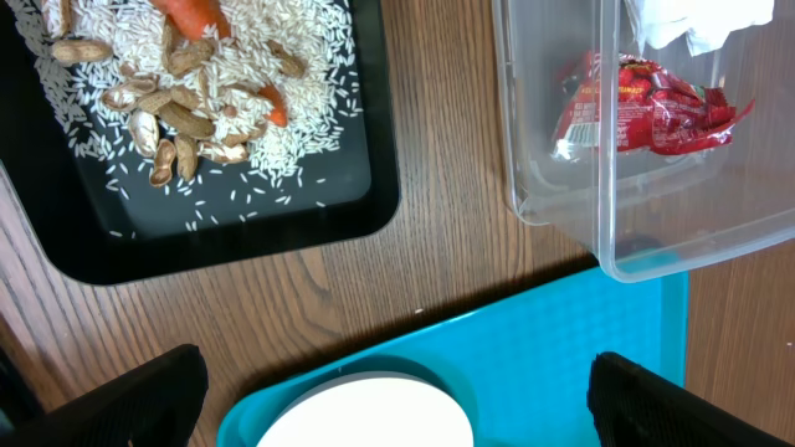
**The tray at pixel x=76, y=211: left or right of the hand?**
Left

**Along the gripper's pointing direction, would the tray at pixel x=76, y=211 lie beyond a 200 mm advance? Answer yes or no.**
No

